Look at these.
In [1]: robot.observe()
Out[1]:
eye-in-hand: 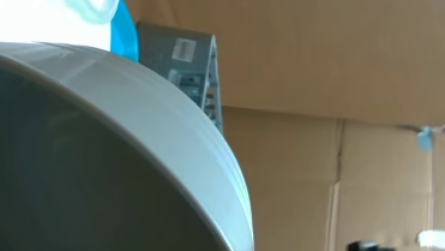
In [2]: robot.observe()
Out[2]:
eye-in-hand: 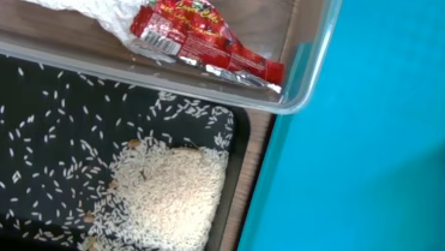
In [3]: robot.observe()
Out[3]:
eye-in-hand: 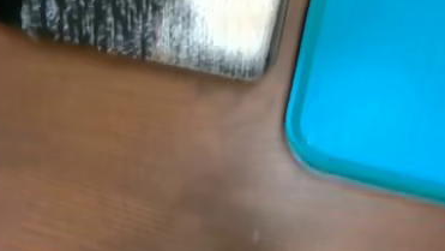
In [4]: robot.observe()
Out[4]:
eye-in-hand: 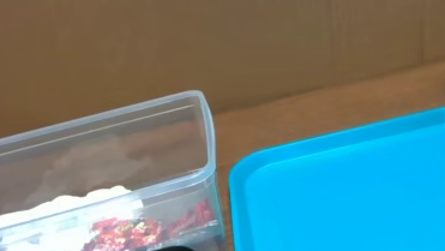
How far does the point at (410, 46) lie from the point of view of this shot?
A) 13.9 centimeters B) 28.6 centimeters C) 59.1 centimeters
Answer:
C)
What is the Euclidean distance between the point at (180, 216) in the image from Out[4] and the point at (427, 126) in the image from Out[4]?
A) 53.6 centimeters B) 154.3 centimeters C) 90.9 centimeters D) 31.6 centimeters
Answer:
D)
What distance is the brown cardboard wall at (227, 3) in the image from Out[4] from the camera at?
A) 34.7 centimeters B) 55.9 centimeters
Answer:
B)
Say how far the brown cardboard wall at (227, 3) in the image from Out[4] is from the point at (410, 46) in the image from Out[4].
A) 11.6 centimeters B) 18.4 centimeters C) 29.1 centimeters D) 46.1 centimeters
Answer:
C)
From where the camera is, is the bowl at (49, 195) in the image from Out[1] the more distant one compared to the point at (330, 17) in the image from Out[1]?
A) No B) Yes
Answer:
A)
